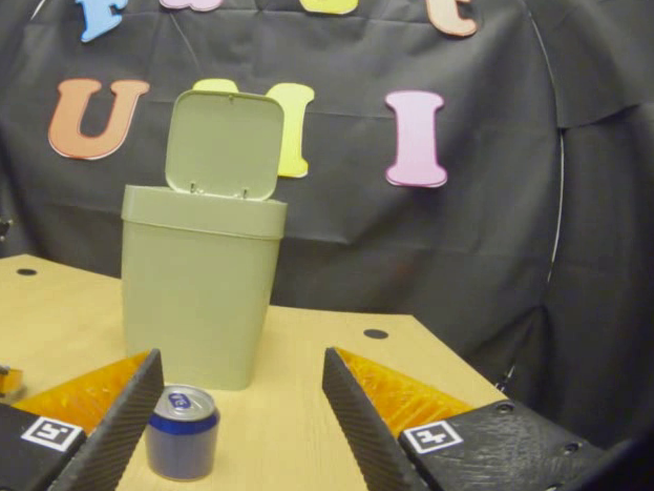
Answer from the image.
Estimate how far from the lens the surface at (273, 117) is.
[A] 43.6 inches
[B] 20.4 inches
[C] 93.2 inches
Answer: B
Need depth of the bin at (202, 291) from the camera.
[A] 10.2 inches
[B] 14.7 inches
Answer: B
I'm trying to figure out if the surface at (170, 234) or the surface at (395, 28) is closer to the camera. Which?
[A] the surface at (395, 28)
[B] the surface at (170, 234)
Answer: B
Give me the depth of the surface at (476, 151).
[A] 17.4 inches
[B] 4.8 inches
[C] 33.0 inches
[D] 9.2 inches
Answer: C
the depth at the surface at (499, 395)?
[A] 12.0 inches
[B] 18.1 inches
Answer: B
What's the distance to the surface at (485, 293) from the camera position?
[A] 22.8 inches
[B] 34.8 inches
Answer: B
